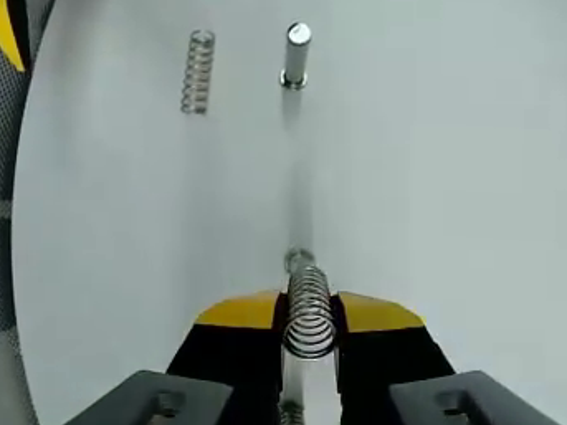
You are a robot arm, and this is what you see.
The z-distance from the camera to the loose spring at <199, 73> is 8.1 in.
Pixel <483, 199> is at a depth of 8.3 in.
distance from pixel <280, 108> to the loose spring at <199, 73> is roughly 2.3 in
The image puts pixel <101, 276> at a depth of 7.6 in.
The range from the camera to pixel <68, 134> is 7.8 in.
